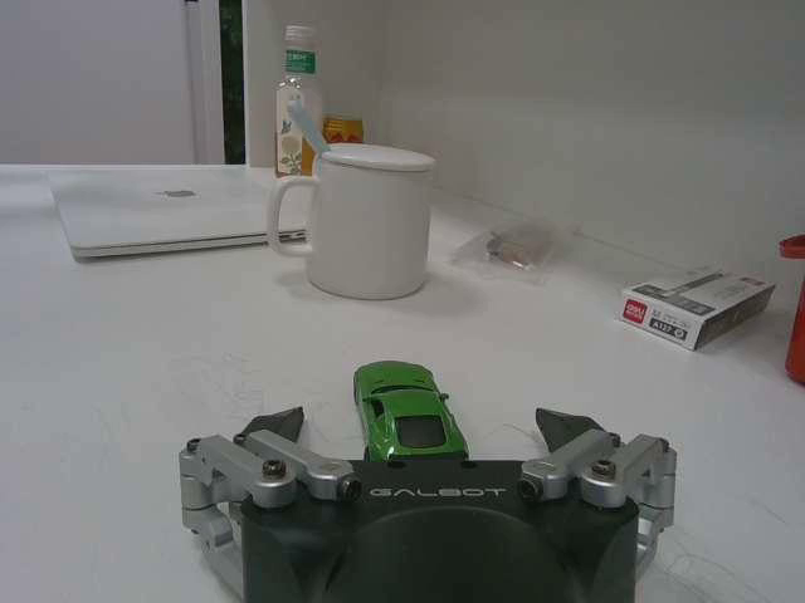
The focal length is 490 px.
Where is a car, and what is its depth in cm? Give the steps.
Position in the image: (405, 407)
Endpoints: (359, 411), (449, 409)
Size in the image = sqrt((449 - 359)**2 + (411 - 409)**2) = 90 px
True size ~ 3.7 cm
Distance = focal length * true size / size in the image = 490 * 3.7 / 90 = 20.1 cm
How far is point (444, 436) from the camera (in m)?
0.188
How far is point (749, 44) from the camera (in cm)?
41.9
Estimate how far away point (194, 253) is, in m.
0.404
